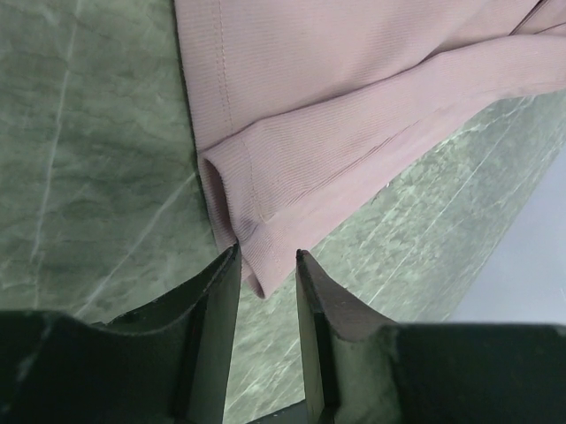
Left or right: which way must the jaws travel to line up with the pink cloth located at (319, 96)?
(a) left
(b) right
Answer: (b) right
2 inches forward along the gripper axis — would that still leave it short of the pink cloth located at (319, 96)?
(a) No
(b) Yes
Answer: (b) Yes
